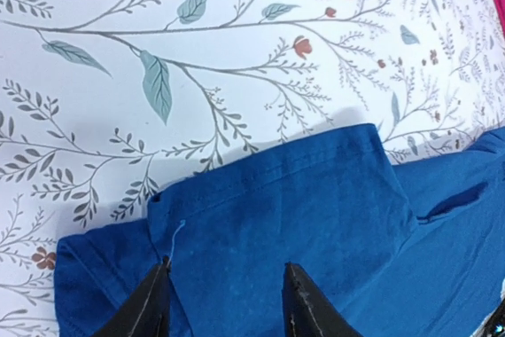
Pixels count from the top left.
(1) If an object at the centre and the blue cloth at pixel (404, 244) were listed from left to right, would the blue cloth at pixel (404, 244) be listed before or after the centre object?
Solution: after
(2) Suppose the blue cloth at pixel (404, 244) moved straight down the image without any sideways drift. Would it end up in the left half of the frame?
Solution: no
